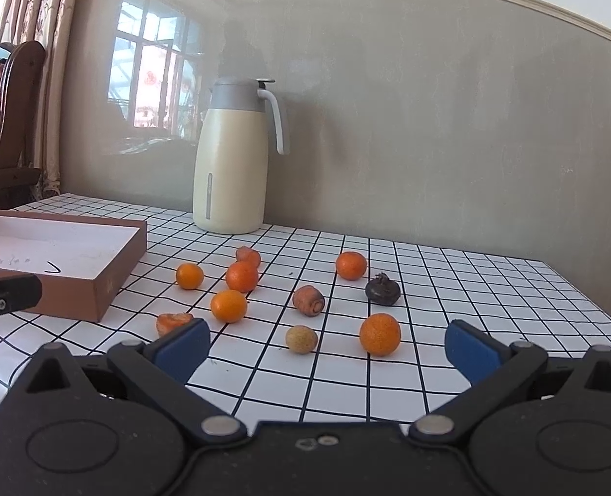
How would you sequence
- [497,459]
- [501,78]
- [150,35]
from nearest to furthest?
[497,459], [501,78], [150,35]

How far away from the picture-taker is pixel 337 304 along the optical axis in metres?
0.436

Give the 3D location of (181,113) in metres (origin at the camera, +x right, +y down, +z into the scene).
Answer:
(-0.281, -0.298, 0.743)

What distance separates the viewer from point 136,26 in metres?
0.699

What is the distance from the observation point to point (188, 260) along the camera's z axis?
1.678ft

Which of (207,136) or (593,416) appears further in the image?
(207,136)

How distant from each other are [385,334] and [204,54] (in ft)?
2.276

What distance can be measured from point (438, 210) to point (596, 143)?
1.389 feet

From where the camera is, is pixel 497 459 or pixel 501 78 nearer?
pixel 497 459

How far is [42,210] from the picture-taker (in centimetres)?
64.6

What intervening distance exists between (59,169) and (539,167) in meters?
1.204

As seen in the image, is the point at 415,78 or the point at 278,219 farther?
the point at 278,219

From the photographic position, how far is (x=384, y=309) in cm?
43.2

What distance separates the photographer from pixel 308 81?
2.230 ft

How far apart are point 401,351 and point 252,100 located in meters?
0.475

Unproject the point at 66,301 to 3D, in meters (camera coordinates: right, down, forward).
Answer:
(-0.244, 0.056, 0.311)

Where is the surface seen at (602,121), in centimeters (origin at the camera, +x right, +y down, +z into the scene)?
(66.6, -28.2, 58.0)

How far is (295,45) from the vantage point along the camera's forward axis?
663 millimetres

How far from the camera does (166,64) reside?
2.350 ft

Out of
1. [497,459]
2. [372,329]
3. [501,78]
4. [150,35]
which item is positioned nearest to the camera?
[497,459]

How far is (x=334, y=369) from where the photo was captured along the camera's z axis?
309mm

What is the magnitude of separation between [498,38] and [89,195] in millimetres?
1046

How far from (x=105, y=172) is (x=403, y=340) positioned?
32.03 inches
